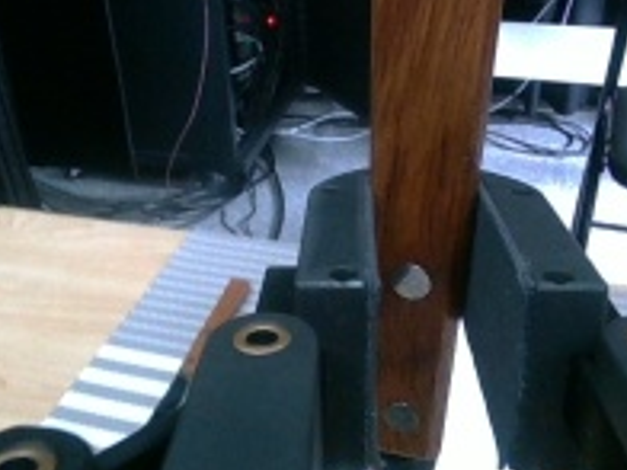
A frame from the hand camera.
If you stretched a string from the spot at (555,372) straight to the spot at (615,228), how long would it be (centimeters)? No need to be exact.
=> 159 centimeters
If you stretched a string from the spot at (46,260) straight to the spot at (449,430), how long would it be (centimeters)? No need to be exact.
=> 36 centimeters
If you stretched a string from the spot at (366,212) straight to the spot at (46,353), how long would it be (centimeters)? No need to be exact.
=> 46 centimeters
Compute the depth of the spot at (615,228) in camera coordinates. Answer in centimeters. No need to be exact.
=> 153 centimeters
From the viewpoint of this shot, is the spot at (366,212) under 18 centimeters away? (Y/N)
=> Y
